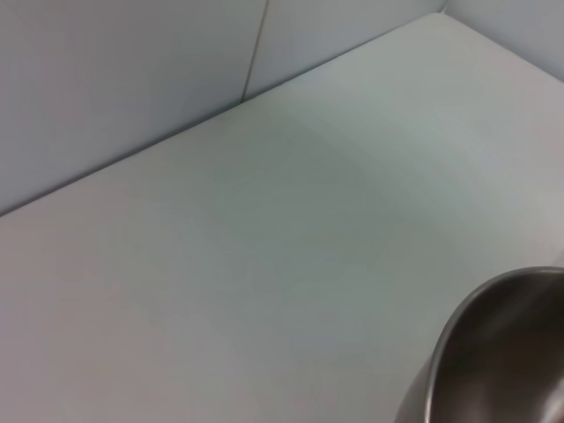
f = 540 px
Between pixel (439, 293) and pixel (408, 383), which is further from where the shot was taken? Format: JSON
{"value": "pixel (439, 293)"}
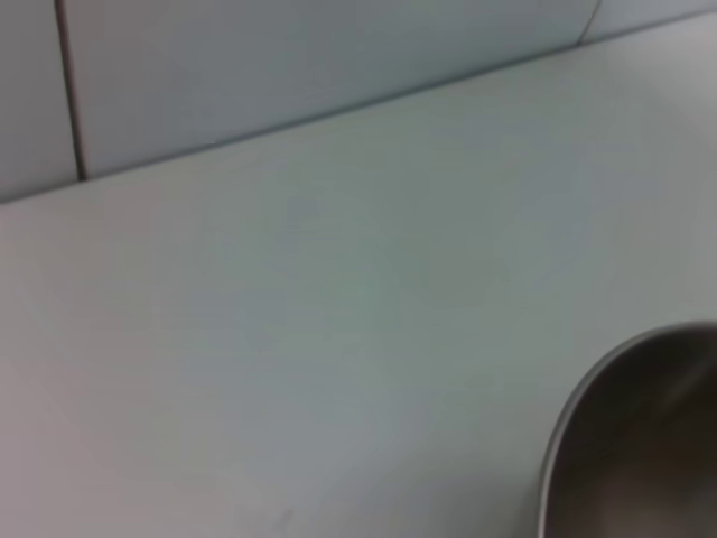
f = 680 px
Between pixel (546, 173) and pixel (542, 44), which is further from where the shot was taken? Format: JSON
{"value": "pixel (542, 44)"}
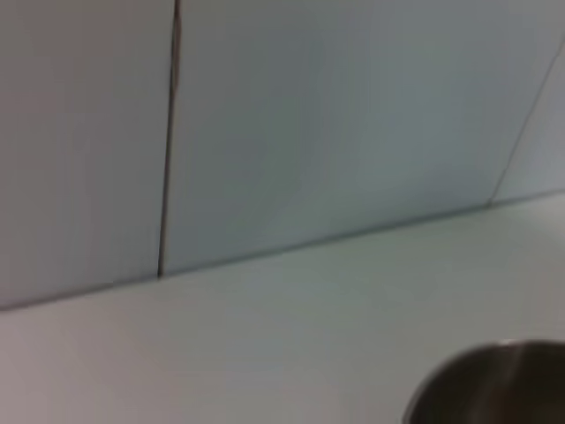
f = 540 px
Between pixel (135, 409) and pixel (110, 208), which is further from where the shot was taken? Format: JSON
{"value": "pixel (110, 208)"}
